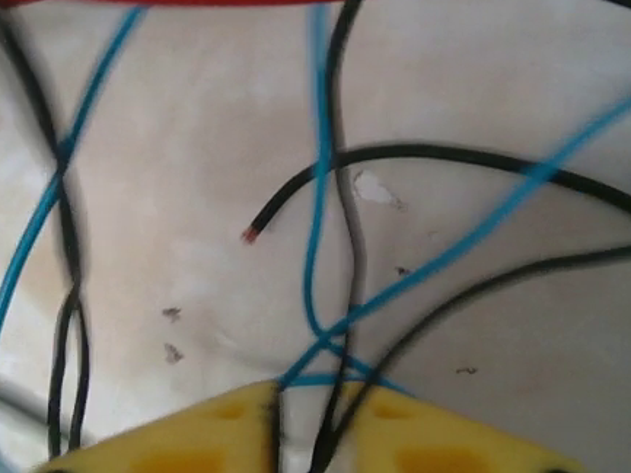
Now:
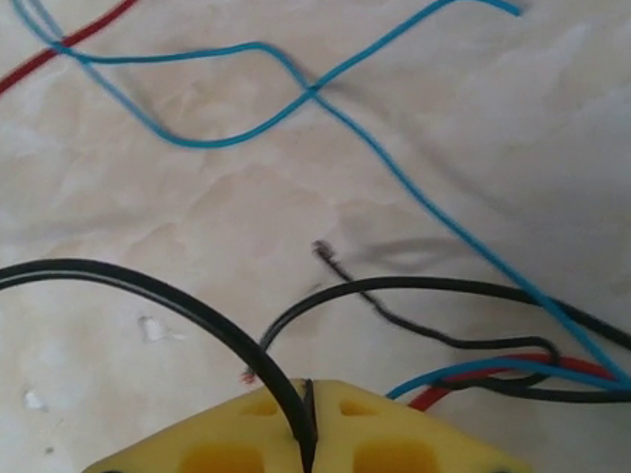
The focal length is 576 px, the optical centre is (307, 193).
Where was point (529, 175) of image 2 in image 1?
out of view
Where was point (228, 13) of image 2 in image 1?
out of view
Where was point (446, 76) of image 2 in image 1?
out of view
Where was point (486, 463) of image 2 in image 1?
on the gripper
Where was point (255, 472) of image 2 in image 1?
on the gripper
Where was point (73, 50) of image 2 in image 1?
out of view
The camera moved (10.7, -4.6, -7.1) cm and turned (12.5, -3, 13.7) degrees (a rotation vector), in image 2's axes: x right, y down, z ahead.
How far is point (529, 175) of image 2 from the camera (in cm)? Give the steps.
Same point in image 1: out of view, so can't triangulate
Depth: about 13.0 cm
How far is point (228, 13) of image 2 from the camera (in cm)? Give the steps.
Same point in image 1: out of view, so can't triangulate
Depth: about 17.7 cm
